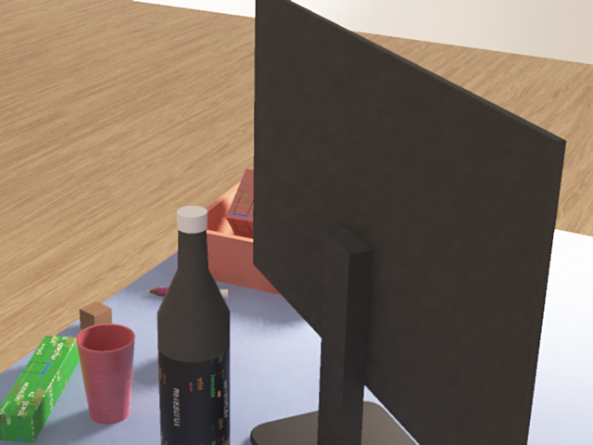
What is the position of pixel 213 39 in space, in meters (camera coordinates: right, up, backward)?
(-0.460, 1.015, -6.077)

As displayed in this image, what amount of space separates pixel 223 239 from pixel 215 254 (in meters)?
0.03

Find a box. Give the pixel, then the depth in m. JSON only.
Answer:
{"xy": [38, 389], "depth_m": 1.273}

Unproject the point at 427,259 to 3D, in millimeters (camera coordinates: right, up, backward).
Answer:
(116, -32, -973)

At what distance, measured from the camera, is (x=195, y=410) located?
1140mm

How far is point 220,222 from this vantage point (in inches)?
67.76

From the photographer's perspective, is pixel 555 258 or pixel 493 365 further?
pixel 555 258

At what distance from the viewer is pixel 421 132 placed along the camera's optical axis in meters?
0.95

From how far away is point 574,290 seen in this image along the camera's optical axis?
63.79 inches

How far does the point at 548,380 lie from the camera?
138.7 centimetres

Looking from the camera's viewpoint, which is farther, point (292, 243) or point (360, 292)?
point (292, 243)

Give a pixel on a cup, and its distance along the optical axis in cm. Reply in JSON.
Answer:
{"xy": [107, 370], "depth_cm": 123.7}

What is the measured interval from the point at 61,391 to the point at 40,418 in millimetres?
81

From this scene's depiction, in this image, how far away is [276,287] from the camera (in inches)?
52.21

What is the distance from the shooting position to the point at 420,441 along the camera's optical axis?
1.04m

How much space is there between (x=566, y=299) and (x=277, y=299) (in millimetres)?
420

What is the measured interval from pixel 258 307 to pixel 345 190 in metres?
0.48

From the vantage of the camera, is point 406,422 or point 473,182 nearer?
point 473,182

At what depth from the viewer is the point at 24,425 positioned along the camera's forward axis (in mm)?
1229
